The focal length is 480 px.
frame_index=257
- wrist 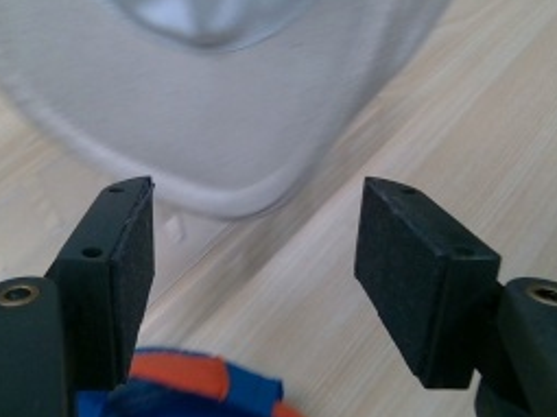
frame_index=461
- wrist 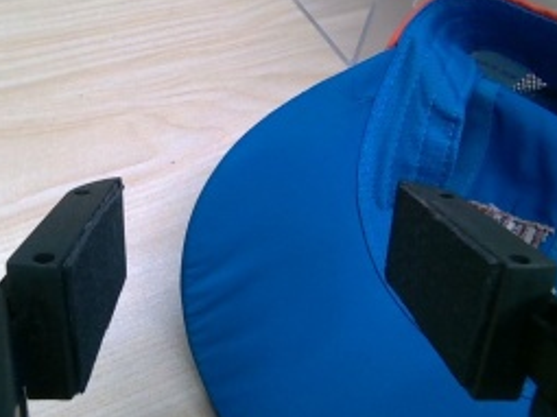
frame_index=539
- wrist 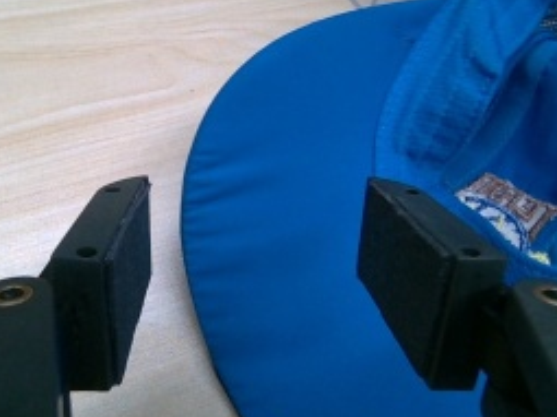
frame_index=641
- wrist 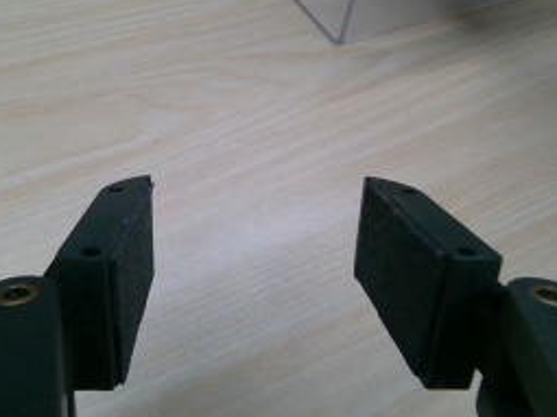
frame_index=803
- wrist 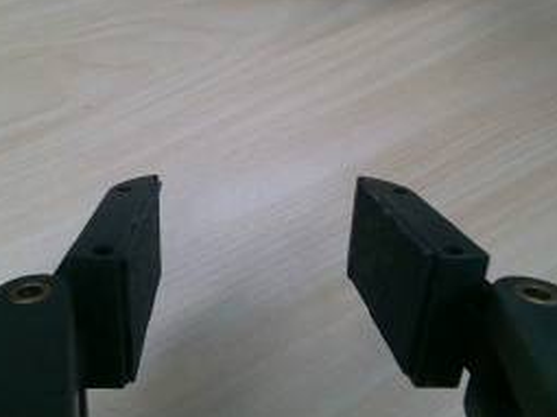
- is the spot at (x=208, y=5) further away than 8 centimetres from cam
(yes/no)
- yes
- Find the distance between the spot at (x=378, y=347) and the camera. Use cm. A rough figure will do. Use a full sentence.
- Measured from the camera, the spot at (x=378, y=347) is 13 centimetres away.
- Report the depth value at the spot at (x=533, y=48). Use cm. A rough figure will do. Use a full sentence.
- Measured from the camera, the spot at (x=533, y=48) is 20 centimetres away.
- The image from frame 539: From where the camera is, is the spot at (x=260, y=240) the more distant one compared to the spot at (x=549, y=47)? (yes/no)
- no
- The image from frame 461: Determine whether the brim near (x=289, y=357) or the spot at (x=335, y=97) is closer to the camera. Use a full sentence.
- Of the two, the brim near (x=289, y=357) and the spot at (x=335, y=97), the one nearest the camera is the brim near (x=289, y=357).
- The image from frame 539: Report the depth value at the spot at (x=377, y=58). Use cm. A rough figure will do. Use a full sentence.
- The depth of the spot at (x=377, y=58) is 16 centimetres.
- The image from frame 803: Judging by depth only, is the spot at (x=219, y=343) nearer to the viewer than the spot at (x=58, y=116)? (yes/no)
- yes
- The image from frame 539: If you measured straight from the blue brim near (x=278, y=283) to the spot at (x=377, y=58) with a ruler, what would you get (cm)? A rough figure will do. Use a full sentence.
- The blue brim near (x=278, y=283) and the spot at (x=377, y=58) sit about 9 centimetres from each other.
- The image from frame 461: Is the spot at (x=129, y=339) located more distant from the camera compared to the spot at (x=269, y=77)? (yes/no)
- no
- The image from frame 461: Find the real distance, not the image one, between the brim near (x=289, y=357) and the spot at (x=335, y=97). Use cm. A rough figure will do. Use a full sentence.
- The distance of the brim near (x=289, y=357) from the spot at (x=335, y=97) is about 9 centimetres.
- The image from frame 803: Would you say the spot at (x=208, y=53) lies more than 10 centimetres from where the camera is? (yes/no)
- yes
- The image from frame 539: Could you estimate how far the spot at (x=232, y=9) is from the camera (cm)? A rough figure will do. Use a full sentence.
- Along the camera's viewing axis, the spot at (x=232, y=9) is 23 centimetres out.
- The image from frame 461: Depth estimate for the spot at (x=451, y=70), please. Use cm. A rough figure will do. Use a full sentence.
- Along the camera's viewing axis, the spot at (x=451, y=70) is 18 centimetres out.
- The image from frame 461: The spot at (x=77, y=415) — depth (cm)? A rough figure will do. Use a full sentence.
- The estimated depth of the spot at (x=77, y=415) from the camera is 13 centimetres.
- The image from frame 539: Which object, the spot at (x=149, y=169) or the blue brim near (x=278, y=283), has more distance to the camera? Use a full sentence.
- Ranking the spot at (x=149, y=169) and the blue brim near (x=278, y=283) by depth, the farther comes out as the spot at (x=149, y=169).
